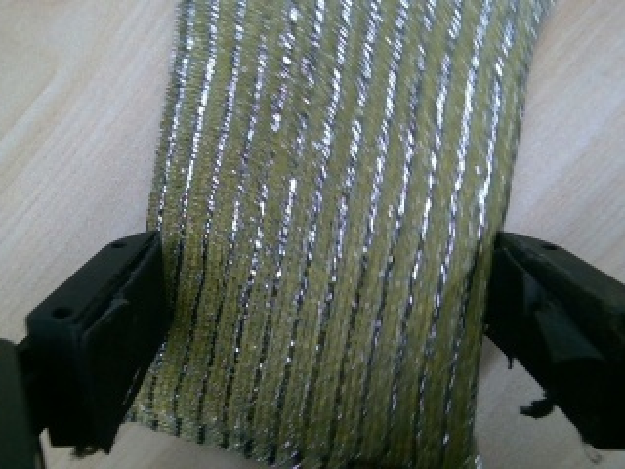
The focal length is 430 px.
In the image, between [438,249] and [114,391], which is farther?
[438,249]

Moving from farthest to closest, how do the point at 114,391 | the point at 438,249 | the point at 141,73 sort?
1. the point at 141,73
2. the point at 438,249
3. the point at 114,391

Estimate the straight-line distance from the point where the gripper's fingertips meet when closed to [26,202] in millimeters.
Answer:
88

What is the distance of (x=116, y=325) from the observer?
2.73 inches

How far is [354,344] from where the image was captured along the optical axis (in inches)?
3.83

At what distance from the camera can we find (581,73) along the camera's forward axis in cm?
11.4

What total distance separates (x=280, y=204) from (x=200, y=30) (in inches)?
1.82

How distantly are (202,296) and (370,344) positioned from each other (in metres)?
0.041

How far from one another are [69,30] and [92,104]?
0.074ft

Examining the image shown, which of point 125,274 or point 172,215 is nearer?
point 125,274

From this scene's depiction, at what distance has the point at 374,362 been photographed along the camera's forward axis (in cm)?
9.7

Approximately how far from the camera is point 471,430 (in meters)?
0.100

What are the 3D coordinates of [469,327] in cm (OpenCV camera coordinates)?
(3.5, 2.1, 9.7)

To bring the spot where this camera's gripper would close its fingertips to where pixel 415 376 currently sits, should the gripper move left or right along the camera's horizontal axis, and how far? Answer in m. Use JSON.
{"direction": "right", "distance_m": 0.019}

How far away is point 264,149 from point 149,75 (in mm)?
47

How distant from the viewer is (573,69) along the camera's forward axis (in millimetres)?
114

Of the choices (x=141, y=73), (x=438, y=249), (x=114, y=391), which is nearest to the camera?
(x=114, y=391)

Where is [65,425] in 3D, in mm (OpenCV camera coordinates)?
(-39, 30, 64)

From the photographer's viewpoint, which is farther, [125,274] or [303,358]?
[303,358]

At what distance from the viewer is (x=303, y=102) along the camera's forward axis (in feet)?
0.322

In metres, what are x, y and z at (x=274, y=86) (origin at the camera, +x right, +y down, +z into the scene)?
(-0.009, -0.034, 0.099)

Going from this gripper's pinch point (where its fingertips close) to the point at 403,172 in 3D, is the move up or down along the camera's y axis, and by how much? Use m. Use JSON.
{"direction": "up", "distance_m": 0.021}

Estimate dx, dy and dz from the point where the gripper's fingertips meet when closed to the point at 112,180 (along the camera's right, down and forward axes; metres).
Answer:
(-0.061, -0.023, 0.004)

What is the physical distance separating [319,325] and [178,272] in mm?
35

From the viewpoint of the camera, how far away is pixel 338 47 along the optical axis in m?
0.098

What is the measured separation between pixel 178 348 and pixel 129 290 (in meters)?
0.030

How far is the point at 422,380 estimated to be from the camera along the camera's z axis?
0.317 feet
